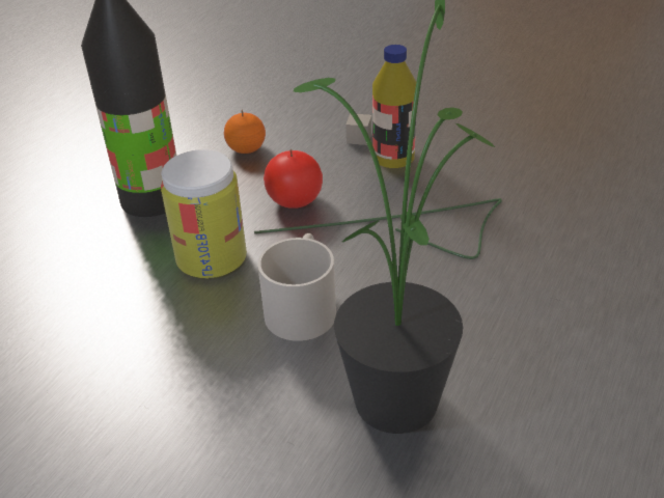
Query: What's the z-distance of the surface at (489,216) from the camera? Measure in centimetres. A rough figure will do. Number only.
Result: 106
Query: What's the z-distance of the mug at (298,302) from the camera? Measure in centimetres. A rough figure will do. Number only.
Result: 86
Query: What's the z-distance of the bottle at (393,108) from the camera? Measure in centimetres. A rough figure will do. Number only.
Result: 110
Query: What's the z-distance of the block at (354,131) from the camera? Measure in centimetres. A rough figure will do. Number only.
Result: 120
